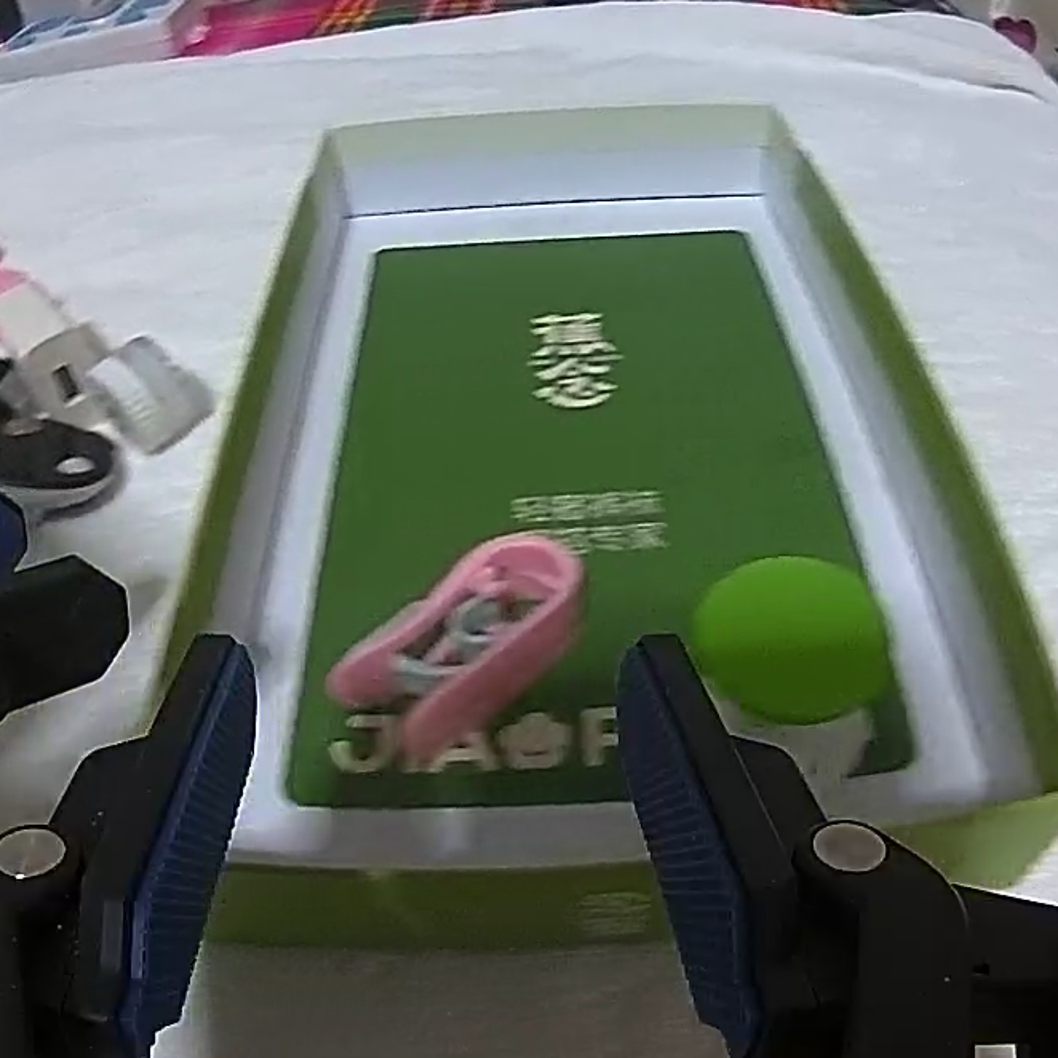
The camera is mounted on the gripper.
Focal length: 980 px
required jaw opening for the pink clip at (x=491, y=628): 1.0 inches
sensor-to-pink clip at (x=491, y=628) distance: 7.0 inches
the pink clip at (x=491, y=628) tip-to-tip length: 1.7 inches
